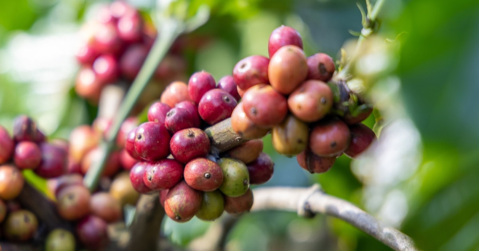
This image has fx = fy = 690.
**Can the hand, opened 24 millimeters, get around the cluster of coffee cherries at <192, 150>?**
No

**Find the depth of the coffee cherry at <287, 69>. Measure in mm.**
216 millimeters.

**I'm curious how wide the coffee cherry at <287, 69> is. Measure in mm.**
Looks like 13 millimeters.

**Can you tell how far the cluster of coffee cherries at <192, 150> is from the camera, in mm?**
The depth is 241 millimeters.

